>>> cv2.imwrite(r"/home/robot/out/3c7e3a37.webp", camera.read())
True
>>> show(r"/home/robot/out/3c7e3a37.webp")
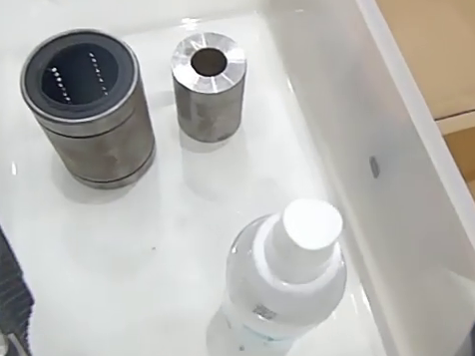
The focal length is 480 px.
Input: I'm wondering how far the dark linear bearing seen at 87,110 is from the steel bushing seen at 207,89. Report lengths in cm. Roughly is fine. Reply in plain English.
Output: They're about 6 cm apart.
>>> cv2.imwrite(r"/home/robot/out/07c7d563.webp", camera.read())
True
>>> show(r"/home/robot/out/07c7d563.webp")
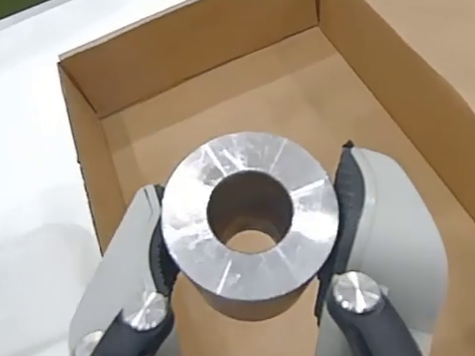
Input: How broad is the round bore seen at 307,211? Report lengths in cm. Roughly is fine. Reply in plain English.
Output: 4 cm
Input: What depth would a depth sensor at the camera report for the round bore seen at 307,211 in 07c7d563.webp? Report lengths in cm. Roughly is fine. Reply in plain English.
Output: About 11 cm from the camera.
